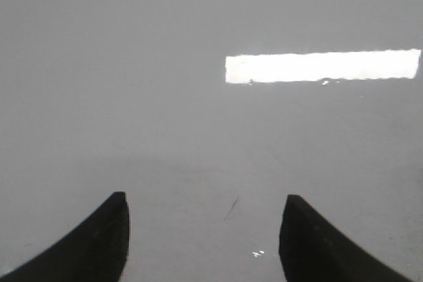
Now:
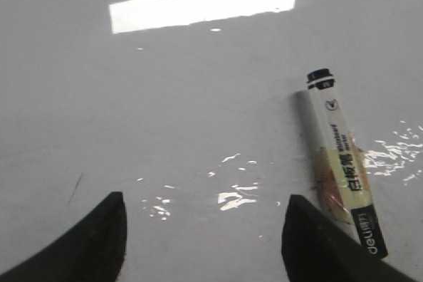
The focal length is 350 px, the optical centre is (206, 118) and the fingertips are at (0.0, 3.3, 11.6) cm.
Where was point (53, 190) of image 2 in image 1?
[215, 204]
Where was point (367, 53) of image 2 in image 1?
out of view
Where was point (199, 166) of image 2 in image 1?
[335, 212]
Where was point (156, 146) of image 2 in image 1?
[300, 186]
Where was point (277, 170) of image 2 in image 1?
[411, 235]
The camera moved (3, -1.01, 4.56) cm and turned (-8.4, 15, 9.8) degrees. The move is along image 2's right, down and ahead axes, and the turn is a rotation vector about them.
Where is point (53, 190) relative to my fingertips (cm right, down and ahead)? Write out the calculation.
Match in image 1: (215, 204)
Lens distortion: small
Corrected for the turn = (215, 204) rotated by (8.4, -15, -9.8) degrees = (133, 158)
Shift in x = 133 - 53 = 80 px
Pixels from centre = 133 - 206 = -73 px
Depth = (focal length × move right - pixels from centre × move ahead) / shift = (350 × 3 - (-73) × 4.56) / 80 = (1050 - (-332.88)) / 80 = 1382.88 / 80 = 17.3 cm
Right of the camera = (x - centre x) × depth / focal length = (53 - 206) × 17.3 / 350 = -7.6 cm
Down from the camera = (y - centre y) × depth / focal length = (190 - 118) × 17.3 / 350 = 3.6 cm
From the fingertips = (right, down, depth) - fingertips = (-7.6, 3.6, 17.3) - (0.0, 3.3, 11.6) = (-7.6, 0.3, 5.7) cm
Between the fingers? no
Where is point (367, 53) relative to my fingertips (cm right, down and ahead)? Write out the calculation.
Match in image 1: out of view, so can't triangulate
Depth by eye ≈ 22.5 cm
Right of the camera ≈ 10.2 cm
Down from the camera ≈ -4.1 cm
From the fingertips = (right, down, depth) - fingertips = (10.2, -4.1, 22.5) - (0.0, 3.3, 11.6) = (10.2, -7.4, 10.9) cm
Between the fingers? no
